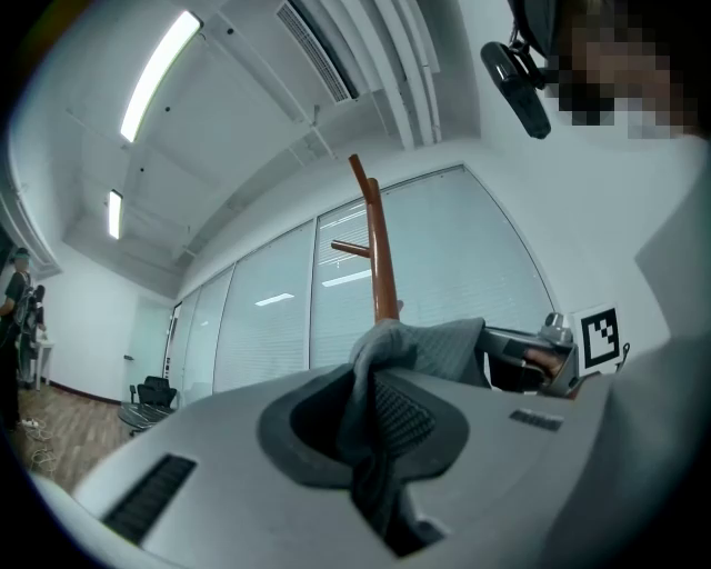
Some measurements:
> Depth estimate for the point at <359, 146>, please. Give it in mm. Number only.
1282
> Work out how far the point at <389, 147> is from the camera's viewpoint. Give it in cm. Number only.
109.7
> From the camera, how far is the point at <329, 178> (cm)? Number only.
124.6
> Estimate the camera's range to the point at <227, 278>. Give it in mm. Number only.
1428
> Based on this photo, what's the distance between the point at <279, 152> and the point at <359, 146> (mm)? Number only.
815
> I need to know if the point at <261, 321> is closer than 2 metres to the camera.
yep
